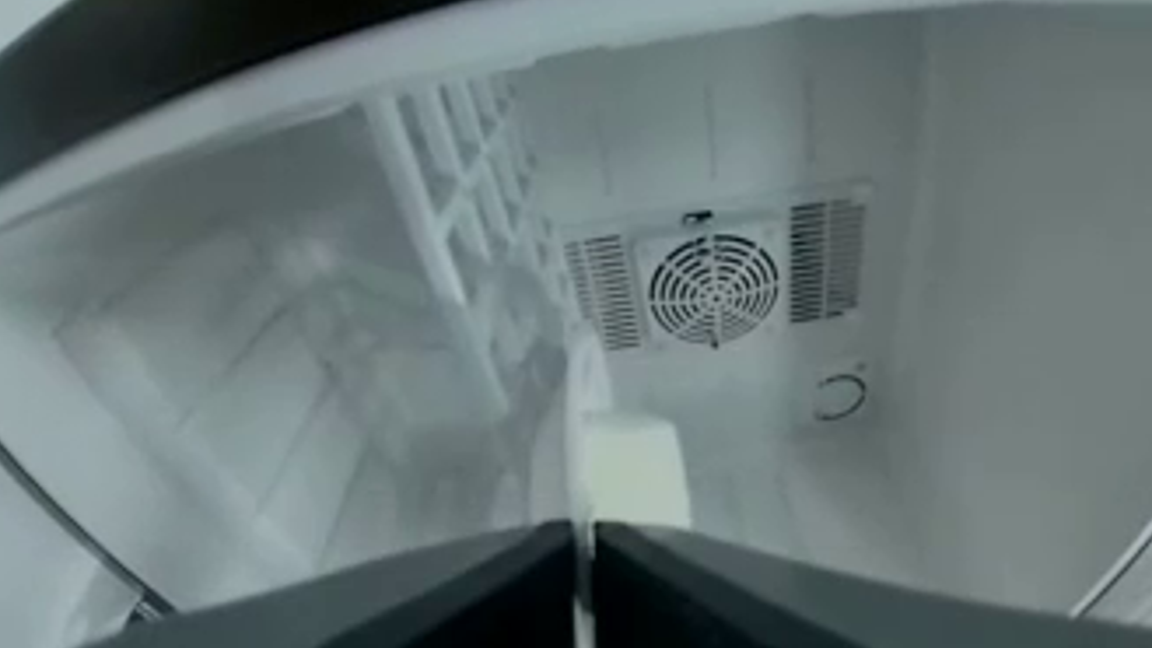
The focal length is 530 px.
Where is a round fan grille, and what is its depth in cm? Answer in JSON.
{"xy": [712, 288], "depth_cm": 31.3}
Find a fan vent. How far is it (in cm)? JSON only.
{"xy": [597, 264], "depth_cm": 31.9}
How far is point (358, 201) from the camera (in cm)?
29.7
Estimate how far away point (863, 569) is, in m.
0.30
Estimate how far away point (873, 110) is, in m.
0.26
